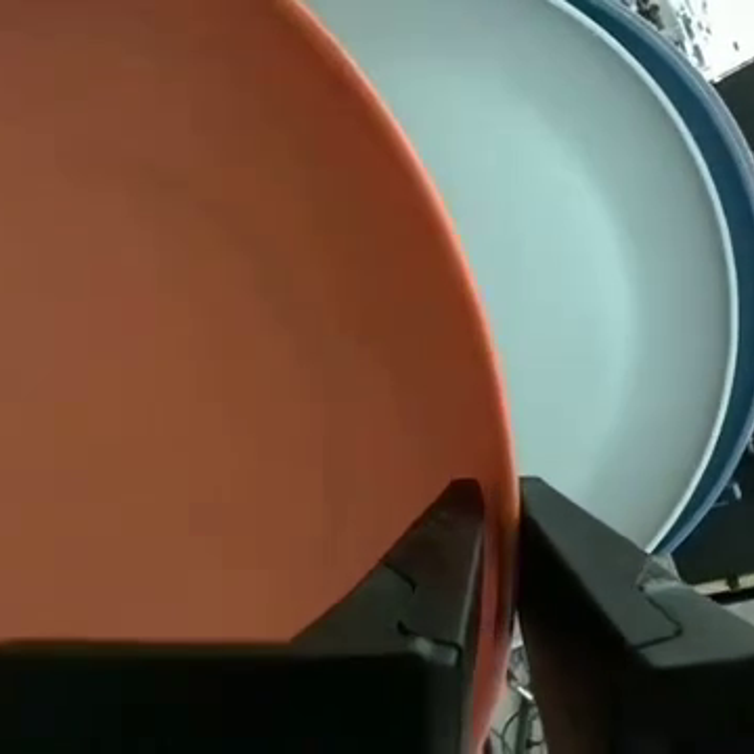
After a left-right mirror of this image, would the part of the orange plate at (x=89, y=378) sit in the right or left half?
right
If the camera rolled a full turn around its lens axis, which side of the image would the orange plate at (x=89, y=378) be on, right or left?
left
